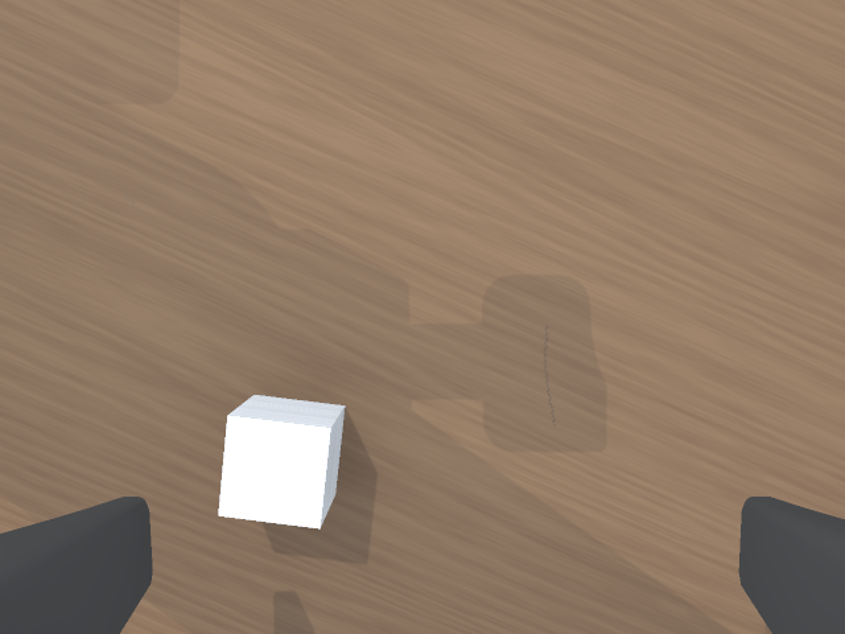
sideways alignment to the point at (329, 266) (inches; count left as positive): +1
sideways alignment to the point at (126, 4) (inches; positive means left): +3
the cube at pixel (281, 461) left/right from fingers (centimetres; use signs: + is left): +4
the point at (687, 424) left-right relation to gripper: right
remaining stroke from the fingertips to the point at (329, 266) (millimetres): 53
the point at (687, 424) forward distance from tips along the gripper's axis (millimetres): 51
